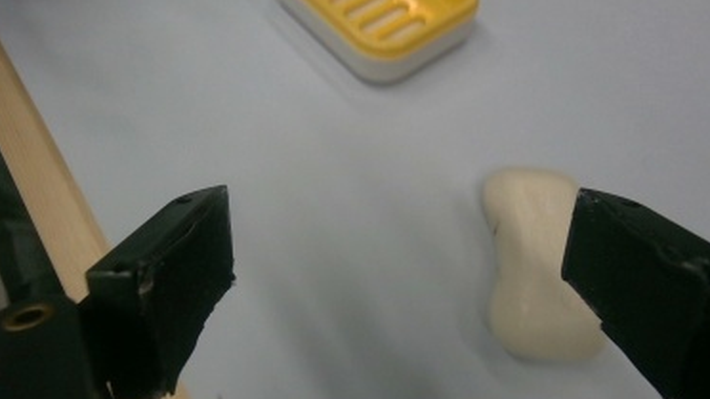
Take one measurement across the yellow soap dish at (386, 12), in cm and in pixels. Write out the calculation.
Actual size ≈ 10.9 cm
Edge pixels: (302, 21), (472, 21)
Apparent size = 472 − 302 = 170 px
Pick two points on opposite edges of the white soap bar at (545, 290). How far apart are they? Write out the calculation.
Actual size ≈ 8.6 cm
Edge pixels: (538, 171), (549, 359)
Apparent size = √((549 − 538)² + (359 − 171)²) = 188 px
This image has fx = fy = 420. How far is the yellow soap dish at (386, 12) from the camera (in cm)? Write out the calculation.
Depth = focal length × actual size ÷ apparent size = 420 × 10.9 ÷ 170 = 26.9 cm
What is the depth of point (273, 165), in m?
0.236
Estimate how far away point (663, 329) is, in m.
0.072
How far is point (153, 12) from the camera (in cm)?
29.1
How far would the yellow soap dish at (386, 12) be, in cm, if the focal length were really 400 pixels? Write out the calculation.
Depth = focal length × actual size ÷ apparent size = 400 × 10.9 ÷ 170 = 25.6 cm
